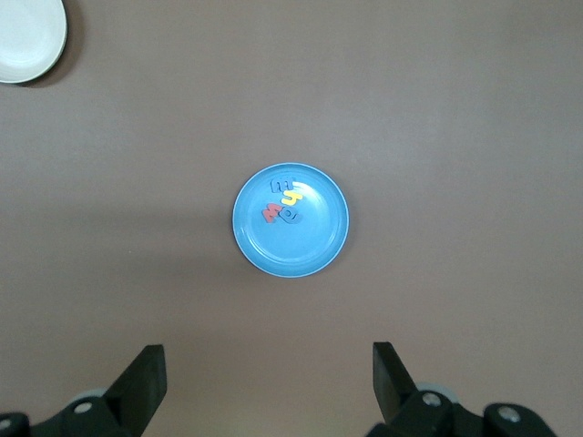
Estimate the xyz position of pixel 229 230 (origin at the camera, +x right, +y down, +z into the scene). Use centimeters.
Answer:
(-11.4, 1.9, 62.8)

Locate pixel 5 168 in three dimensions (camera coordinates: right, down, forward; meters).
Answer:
(-0.513, -0.091, 0.624)

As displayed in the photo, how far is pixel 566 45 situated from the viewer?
57.4 cm

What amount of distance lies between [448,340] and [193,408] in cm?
49.5

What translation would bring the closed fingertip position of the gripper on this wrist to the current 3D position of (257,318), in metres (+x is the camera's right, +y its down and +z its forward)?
(-0.055, 0.120, 0.481)

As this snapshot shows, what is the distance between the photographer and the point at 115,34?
1.934ft

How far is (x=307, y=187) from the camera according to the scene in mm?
608

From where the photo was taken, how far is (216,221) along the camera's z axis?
0.63m

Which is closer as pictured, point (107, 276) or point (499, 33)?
point (499, 33)

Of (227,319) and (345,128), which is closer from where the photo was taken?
(345,128)

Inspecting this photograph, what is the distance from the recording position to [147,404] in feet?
0.42

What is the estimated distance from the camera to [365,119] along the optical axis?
1.961 ft

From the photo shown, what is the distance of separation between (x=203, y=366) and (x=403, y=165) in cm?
51.6

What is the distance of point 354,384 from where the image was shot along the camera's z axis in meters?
0.66

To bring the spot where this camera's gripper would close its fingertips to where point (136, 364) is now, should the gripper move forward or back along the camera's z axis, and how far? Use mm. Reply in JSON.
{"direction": "back", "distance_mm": 35}

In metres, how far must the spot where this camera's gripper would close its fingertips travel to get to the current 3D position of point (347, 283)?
0.48

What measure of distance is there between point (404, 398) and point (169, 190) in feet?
1.90

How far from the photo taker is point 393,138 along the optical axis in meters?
0.60

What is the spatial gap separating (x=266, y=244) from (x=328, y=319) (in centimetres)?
17.8

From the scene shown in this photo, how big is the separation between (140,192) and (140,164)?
0.05 meters

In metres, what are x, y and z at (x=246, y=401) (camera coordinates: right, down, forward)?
(-0.089, 0.343, 0.663)

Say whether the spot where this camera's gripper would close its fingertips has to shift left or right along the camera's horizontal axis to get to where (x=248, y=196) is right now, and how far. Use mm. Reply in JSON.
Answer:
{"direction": "left", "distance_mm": 67}

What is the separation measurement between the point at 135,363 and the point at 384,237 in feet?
1.77

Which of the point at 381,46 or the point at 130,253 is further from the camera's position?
the point at 130,253

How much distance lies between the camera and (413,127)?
597 millimetres
